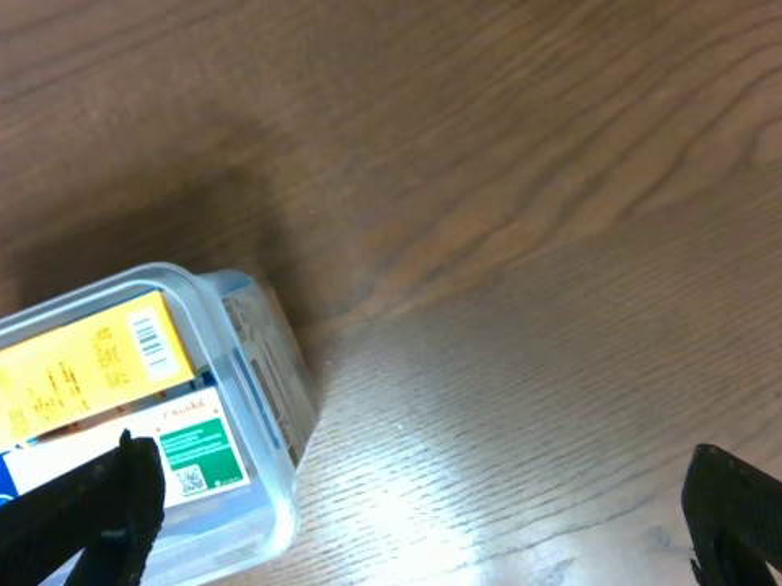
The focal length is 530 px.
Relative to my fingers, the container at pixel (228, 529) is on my left.
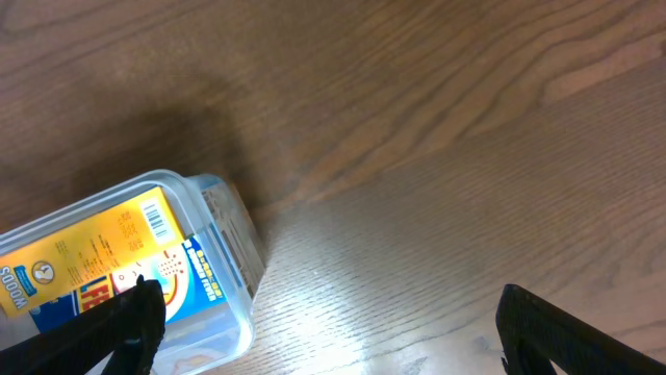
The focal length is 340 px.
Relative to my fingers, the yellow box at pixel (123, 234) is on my left.
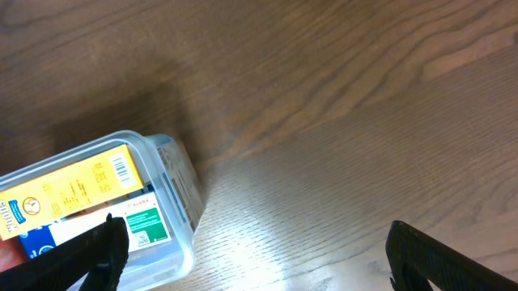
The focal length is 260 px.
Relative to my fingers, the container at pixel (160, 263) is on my left.
